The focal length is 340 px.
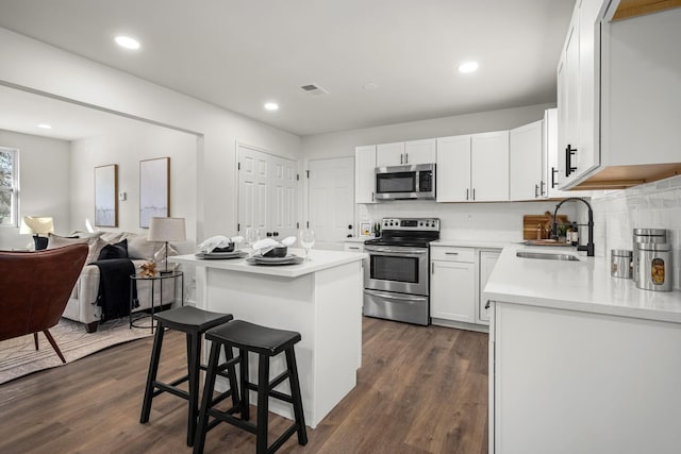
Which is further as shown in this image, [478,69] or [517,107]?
[517,107]

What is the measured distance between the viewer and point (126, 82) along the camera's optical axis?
3.09m

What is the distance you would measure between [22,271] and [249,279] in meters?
1.66

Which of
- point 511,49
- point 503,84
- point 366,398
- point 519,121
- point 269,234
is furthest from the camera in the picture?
point 269,234

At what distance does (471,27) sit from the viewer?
2355mm

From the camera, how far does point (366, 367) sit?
2725 millimetres

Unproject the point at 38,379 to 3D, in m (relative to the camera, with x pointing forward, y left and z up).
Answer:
(2.49, 2.19, -1.11)

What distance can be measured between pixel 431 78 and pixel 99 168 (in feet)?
18.0

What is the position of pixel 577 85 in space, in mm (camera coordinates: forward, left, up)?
(1505, -1042, 623)

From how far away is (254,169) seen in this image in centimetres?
457

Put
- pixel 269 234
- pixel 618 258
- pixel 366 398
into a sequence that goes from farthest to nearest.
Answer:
1. pixel 269 234
2. pixel 366 398
3. pixel 618 258

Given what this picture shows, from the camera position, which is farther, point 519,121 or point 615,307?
point 519,121

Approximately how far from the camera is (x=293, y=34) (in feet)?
8.10

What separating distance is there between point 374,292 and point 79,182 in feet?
19.1

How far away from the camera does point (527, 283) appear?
1.37m

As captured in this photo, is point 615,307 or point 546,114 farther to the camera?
point 546,114

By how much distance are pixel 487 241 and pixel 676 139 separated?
307 cm

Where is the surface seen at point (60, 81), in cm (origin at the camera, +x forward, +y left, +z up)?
(266, 218, 114)

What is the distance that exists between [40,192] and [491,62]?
7398 mm

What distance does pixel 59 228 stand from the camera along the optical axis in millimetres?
6262

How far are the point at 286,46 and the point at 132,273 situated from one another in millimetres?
2939

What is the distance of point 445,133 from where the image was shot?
436 centimetres

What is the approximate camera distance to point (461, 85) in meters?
3.34
